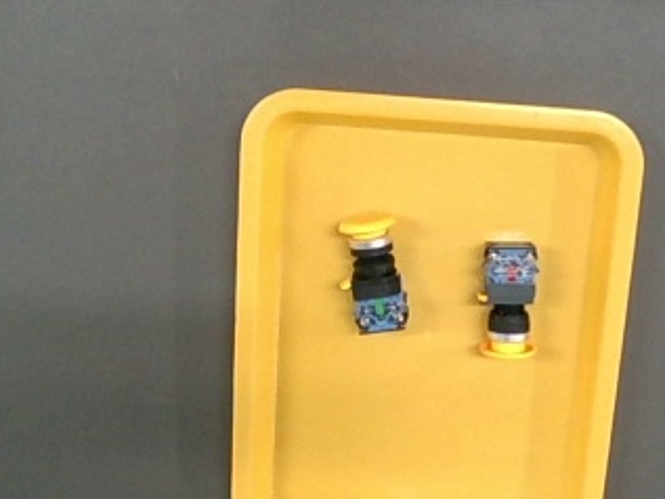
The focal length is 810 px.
Q: What's the distance from my viewpoint to point 653,128? A rough figure will do.
A: about 54 cm
Q: How far away does point 519,11 sit from the point where this was shot? A rough figure will do.
A: about 53 cm
Q: From this vantage point, how far off is point 32,221? A rough figure will do.
A: about 60 cm
Q: From this vantage point, how far off is point 200,380? A rough figure will do.
A: about 61 cm
Q: Let me know the depth of point 78,221. A rough figure will do.
A: about 60 cm
